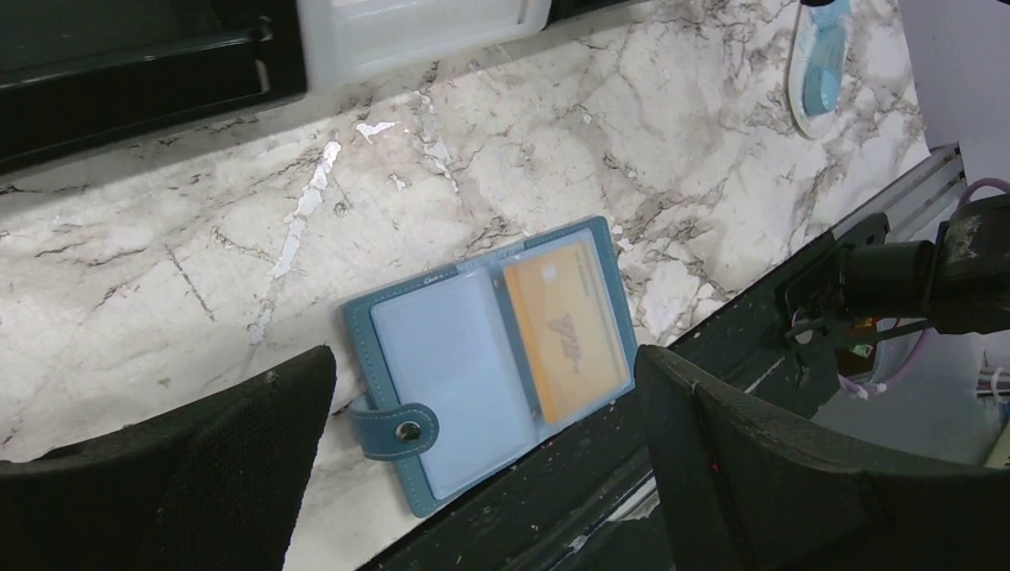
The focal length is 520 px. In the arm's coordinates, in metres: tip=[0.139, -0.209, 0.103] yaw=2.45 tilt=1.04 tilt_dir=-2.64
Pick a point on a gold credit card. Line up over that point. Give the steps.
Gold credit card: pixel (555, 280)
Spot straight below the gripper: (383, 345)
Error right in the picture ≈ 0.092 m
Error up in the picture ≈ 0.032 m
Picture right, in the arm's axes = (cos(yaw), sin(yaw)) = (cos(2.45), sin(2.45)) = (-0.770, 0.638)
Picture up, in the arm's axes = (-sin(yaw), cos(yaw)) = (-0.638, -0.770)
Move = error right · picture right + error up · picture up = 0.092 · (-0.770, 0.638) + 0.032 · (-0.638, -0.770) = (-0.091, 0.034) m
Target = tip + move = (0.139, -0.209) + (-0.091, 0.034) = (0.048, -0.175) m
Distance to move = √((-0.091)² + 0.034²) = 0.097 m
Lined up before the move (within 0.02 m)? 0.097 ≥ 0.02, so no
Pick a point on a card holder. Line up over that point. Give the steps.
Card holder: pixel (492, 342)
Spot straight below the gripper: (383, 345)
Error right in the picture ≈ 0.055 m
Error up in the picture ≈ 0.000 m
Picture right, in the arm's axes = (cos(yaw), sin(yaw)) = (cos(2.45), sin(2.45)) = (-0.770, 0.638)
Picture up, in the arm's axes = (-sin(yaw), cos(yaw)) = (-0.638, -0.770)
Move = error right · picture right + error up · picture up = 0.055 · (-0.770, 0.638) + 0.000 · (-0.638, -0.770) = (-0.042, 0.035) m
Target = tip + move = (0.139, -0.209) + (-0.042, 0.035) = (0.097, -0.174) m
Distance to move = √((-0.042)² + 0.035²) = 0.055 m
Lined up before the move (within 0.02 m)? 0.055 ≥ 0.02, so no
